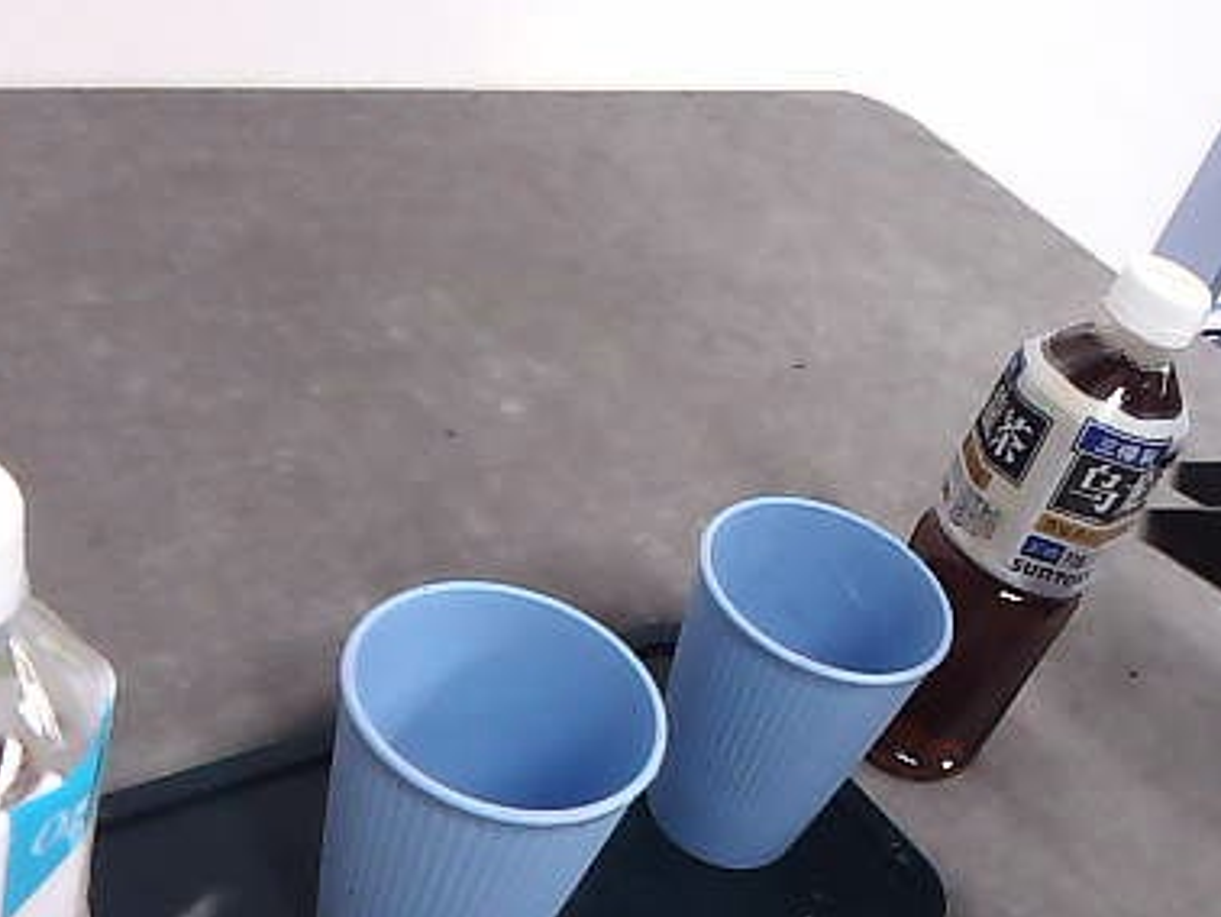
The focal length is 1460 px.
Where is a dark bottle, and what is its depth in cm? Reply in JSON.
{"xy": [1074, 434], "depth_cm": 46.5}
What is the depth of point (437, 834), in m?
0.349
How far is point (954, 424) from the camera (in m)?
0.801
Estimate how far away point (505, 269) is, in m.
0.756
